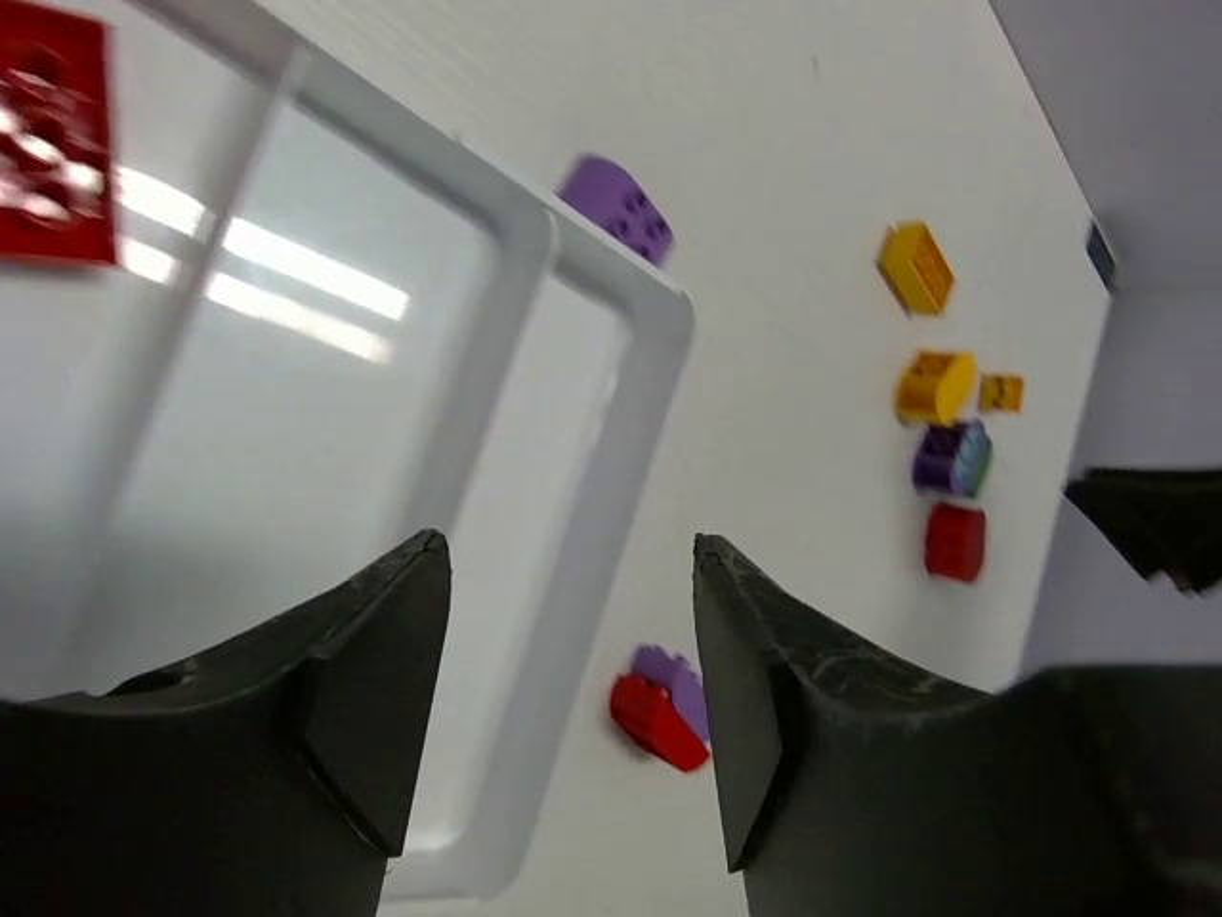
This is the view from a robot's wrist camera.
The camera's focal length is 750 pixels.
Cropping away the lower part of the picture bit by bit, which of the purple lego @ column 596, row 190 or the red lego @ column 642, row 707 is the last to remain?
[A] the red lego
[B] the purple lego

[B] the purple lego

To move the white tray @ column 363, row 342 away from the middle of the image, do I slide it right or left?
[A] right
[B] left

[B] left

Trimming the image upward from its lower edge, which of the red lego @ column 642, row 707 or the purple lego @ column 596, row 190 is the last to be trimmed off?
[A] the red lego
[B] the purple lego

[B] the purple lego

